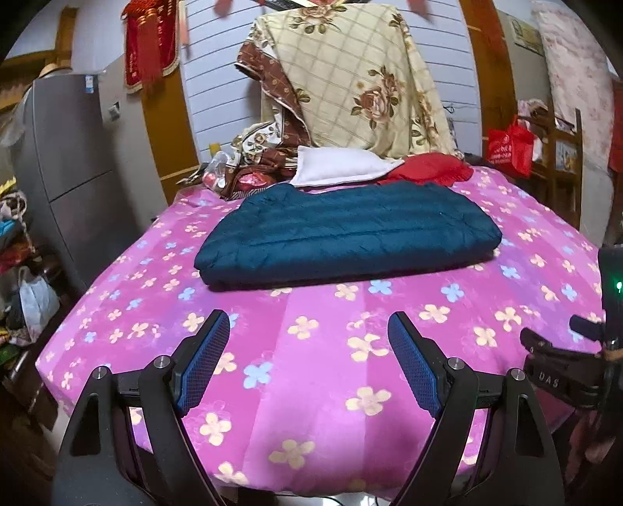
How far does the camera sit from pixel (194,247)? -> ~59.8 centimetres
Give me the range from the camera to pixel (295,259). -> ~36.3 centimetres
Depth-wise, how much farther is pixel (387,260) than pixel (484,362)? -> ~14.7 centimetres
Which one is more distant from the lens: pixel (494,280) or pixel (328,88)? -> Pixel (328,88)
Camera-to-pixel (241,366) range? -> ~26.9 centimetres
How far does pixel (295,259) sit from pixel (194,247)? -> ~37.3 centimetres
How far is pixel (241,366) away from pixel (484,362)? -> ~29.8 centimetres
